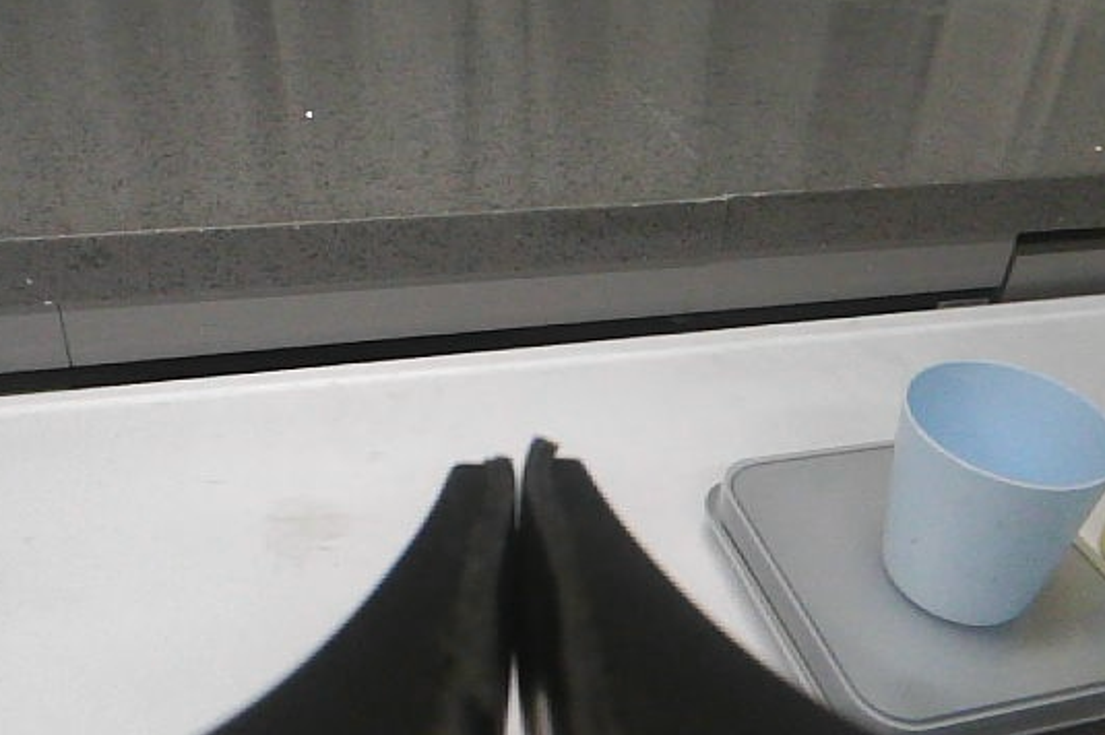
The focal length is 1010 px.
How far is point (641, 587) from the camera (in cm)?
8.8
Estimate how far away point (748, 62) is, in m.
0.795
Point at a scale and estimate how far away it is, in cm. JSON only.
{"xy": [1044, 705], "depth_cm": 36.8}
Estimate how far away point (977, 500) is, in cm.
35.6
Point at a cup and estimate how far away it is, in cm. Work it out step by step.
Position in the image: (990, 523)
Opposite edges: (910, 598), (1043, 377)
Span in the image = sqrt((1043 - 910)^2 + (598 - 377)^2) = 258 px
True span ≈ 10.0 cm
Depth = focal length * true span / span in the image = 1010 * 10.0 / 258 = 39.1 cm
